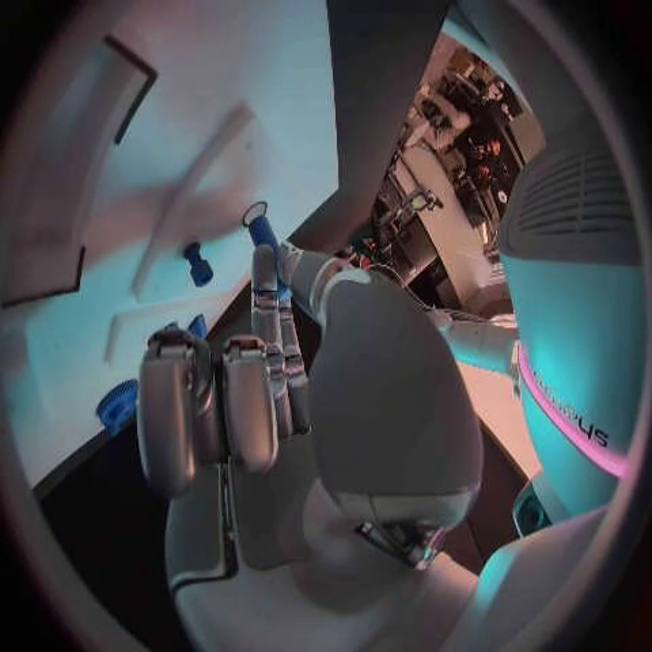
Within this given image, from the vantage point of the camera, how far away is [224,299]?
0.695 ft

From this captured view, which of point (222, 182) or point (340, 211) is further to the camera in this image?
point (340, 211)

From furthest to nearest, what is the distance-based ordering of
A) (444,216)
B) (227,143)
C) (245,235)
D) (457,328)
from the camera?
1. (444,216)
2. (457,328)
3. (245,235)
4. (227,143)

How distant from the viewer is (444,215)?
1.924 meters

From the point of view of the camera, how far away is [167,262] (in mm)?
86

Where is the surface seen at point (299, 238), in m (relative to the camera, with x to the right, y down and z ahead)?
(-0.032, -0.102, 0.253)

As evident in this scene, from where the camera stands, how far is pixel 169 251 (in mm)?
81

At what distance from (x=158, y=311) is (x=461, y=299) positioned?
122.55 inches

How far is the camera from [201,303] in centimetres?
16.5

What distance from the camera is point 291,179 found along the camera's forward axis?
0.418ft

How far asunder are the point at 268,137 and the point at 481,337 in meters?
0.491

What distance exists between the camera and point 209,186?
0.074m

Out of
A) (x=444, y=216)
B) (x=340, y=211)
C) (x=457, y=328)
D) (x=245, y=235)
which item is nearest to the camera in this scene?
(x=245, y=235)

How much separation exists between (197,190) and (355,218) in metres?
0.381

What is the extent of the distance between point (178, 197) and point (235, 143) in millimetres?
35

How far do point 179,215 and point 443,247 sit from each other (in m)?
2.807

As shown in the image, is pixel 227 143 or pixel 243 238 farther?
pixel 243 238

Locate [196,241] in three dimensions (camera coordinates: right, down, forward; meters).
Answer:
(-0.079, -0.043, 0.095)

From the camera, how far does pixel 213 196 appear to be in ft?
0.266

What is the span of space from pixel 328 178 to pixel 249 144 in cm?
11.5

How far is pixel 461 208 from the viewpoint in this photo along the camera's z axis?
182.3 cm

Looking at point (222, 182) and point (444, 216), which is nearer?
point (222, 182)

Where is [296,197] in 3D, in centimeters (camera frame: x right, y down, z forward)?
(-2.3, -9.7, 15.5)
